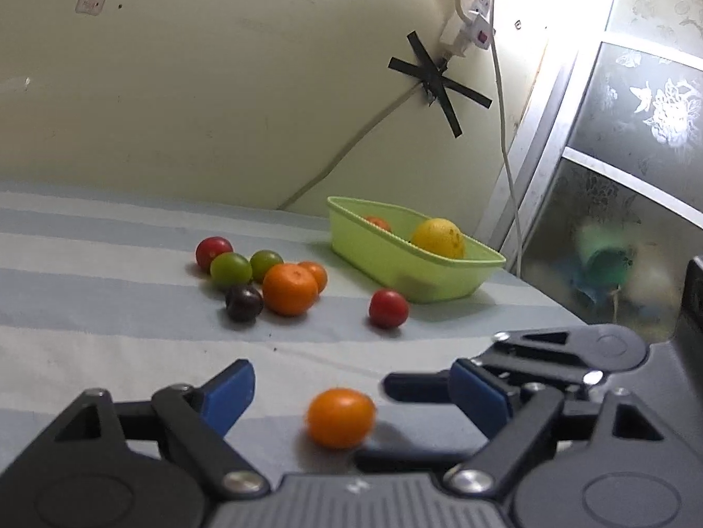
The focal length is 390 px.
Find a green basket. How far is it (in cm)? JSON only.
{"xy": [421, 276], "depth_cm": 35.3}
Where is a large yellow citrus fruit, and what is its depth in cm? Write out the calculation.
Position in the image: (439, 235)
Opposite edges: (416, 228), (465, 244)
Span in pixels = √((465 − 416)² + (244 − 228)²) = 52 px
Physical span ≈ 6.0 cm
Distance = focal length × physical span ÷ span in pixels = 390 × 6.0 ÷ 52 = 45.0 cm
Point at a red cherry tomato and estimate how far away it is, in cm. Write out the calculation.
Position in the image: (389, 308)
Opposite edges: (369, 307), (409, 310)
Span in pixels = √((409 − 369)² + (310 − 307)²) = 40 px
Physical span ≈ 3.1 cm
Distance = focal length × physical span ÷ span in pixels = 390 × 3.1 ÷ 40 = 30.2 cm
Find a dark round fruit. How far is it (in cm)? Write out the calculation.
Position in the image: (244, 304)
Opposite edges: (225, 303), (263, 303)
Span in pixels = 263 − 225 = 38 px
Physical span ≈ 2.5 cm
Distance = focal length × physical span ÷ span in pixels = 390 × 2.5 ÷ 38 = 25.7 cm
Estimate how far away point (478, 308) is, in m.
0.418
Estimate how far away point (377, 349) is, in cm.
27.7
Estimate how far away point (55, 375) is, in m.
0.143
